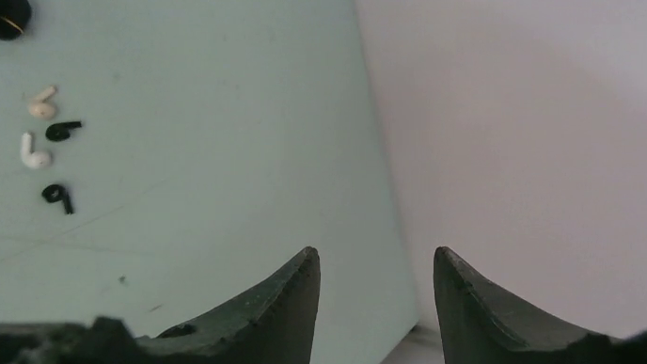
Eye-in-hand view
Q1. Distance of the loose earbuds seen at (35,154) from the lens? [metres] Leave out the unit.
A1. 0.345

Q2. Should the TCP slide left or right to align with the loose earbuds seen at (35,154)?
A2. left

